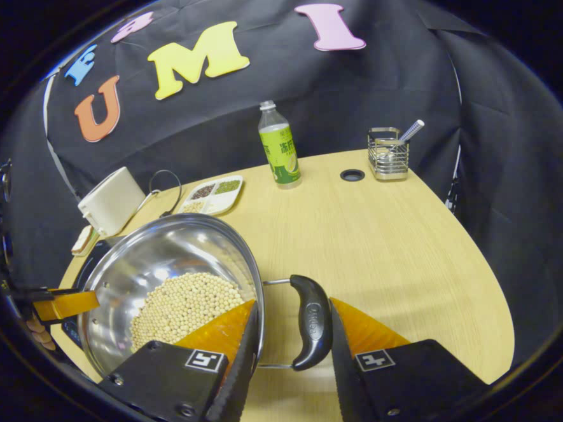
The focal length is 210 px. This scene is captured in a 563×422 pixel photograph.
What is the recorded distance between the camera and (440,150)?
584 millimetres

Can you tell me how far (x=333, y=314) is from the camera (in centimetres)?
10.9

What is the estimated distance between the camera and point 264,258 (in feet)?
0.980

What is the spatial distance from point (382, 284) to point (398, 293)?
26mm

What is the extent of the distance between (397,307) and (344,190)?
281 mm

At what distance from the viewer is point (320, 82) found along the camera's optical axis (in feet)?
1.672

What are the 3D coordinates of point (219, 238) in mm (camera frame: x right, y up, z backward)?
(-67, -33, -209)

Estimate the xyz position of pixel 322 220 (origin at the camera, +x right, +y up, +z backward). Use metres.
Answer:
(0.070, -0.018, -0.339)

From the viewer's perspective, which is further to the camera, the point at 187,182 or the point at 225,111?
the point at 187,182

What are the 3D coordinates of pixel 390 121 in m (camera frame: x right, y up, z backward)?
(0.365, 0.357, -0.563)

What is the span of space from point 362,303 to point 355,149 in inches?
23.91

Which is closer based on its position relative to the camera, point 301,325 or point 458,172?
point 301,325

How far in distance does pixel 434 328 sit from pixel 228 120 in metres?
0.756

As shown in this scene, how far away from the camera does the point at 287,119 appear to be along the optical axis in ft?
1.975

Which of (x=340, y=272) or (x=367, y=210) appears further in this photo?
(x=367, y=210)

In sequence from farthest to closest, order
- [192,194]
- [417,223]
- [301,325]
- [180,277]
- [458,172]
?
1. [458,172]
2. [192,194]
3. [417,223]
4. [180,277]
5. [301,325]

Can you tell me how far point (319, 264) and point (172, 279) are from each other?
20.2cm

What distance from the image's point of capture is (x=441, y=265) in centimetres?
20.2

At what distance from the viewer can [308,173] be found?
0.492 metres

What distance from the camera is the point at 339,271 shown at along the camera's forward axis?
0.810 ft

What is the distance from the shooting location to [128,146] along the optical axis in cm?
62.1

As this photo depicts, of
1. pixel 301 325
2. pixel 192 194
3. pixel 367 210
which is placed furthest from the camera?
pixel 192 194

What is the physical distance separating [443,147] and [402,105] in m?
0.258
